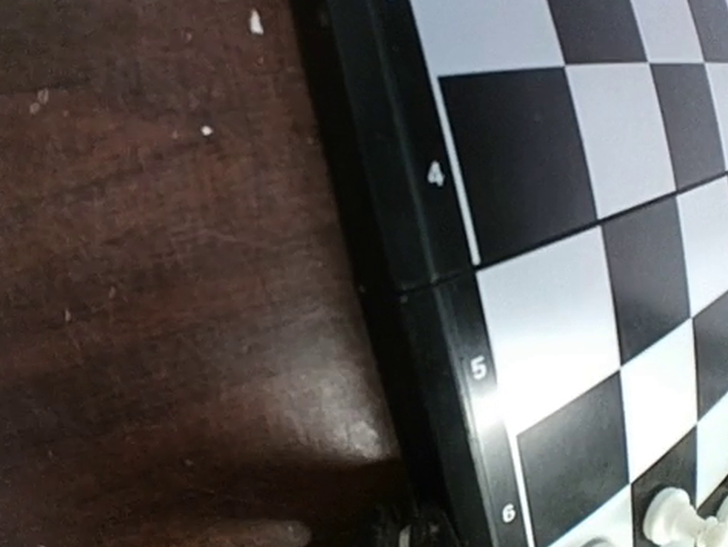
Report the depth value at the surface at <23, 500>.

7cm

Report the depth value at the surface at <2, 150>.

7cm

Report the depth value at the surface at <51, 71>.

7cm

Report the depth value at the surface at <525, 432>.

9cm

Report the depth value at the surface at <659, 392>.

11cm

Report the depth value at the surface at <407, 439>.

9cm

